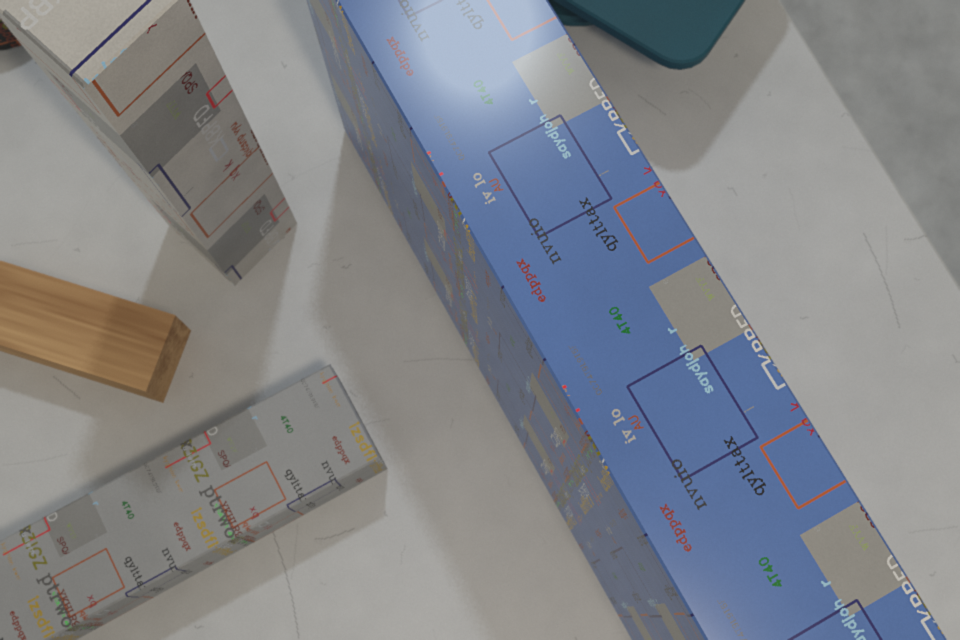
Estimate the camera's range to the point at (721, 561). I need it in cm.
33.0 centimetres
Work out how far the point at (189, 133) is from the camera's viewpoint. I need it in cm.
40.8 centimetres
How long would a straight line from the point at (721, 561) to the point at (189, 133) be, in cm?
22.2 centimetres
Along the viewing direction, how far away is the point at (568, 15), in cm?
56.6 centimetres
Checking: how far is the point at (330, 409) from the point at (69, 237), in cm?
15.7 centimetres
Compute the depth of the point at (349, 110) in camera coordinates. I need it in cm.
49.6 centimetres
